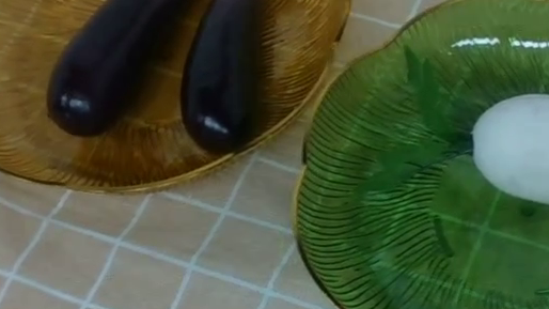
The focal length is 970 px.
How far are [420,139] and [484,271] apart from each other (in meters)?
0.088

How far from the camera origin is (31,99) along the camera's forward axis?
2.047 feet

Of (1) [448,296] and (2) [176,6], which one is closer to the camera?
(1) [448,296]

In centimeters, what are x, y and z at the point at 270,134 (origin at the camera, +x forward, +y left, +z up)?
(53.1, 0.2, 1.1)

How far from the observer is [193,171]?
538mm

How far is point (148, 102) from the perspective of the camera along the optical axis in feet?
1.990

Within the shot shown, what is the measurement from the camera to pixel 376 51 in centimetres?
54.7

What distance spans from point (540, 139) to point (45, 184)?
273 millimetres

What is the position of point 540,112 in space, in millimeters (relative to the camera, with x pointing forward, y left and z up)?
(482, -134, 22)

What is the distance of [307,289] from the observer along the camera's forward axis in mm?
518

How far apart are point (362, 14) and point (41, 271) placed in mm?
245

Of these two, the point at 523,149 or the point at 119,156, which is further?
the point at 119,156

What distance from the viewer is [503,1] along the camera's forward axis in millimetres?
546

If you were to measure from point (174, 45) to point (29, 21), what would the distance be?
0.328ft

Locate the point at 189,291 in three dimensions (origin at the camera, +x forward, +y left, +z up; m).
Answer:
(0.533, 0.046, -0.075)

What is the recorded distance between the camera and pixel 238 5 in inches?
23.25

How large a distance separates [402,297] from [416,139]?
97mm

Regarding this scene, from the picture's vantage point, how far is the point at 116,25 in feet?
1.948

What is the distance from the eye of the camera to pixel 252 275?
20.84 inches

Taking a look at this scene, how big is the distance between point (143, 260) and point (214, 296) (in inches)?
1.91
